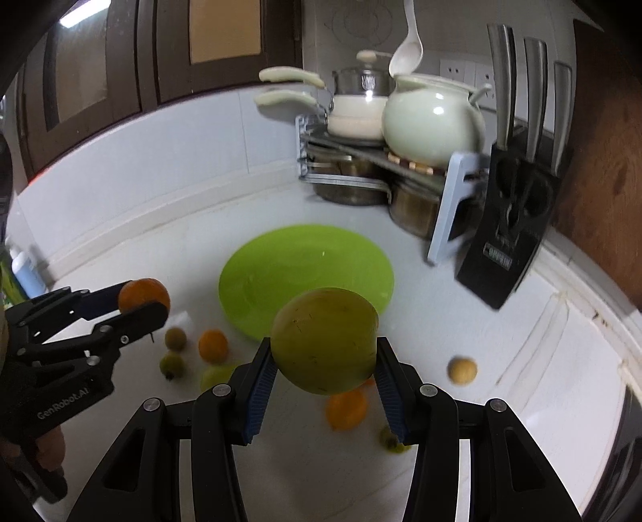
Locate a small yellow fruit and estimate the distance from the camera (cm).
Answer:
(462, 370), 19.7 cm

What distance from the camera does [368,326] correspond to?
3.64 inches

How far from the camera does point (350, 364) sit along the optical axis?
0.283 ft

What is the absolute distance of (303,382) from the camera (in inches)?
3.60

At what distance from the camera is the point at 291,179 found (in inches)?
22.37

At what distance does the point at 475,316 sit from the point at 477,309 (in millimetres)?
14

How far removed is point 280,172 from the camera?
543mm

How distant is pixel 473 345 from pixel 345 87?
1.503 ft

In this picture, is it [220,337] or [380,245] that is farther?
[380,245]

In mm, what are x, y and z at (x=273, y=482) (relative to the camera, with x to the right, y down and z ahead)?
(-42, 167, 146)

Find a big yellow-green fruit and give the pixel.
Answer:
(325, 340)

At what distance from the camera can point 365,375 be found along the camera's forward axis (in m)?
0.092

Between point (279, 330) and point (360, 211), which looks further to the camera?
point (360, 211)

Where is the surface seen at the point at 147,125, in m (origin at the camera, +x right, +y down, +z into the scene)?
(-0.349, -0.297, 0.325)

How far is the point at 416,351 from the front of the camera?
0.789ft

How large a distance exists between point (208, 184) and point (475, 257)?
0.526 metres

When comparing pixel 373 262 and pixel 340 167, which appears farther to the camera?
pixel 340 167

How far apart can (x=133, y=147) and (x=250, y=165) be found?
0.908ft

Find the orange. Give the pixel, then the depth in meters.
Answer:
(143, 294), 0.128 meters

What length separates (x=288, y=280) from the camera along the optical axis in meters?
0.316
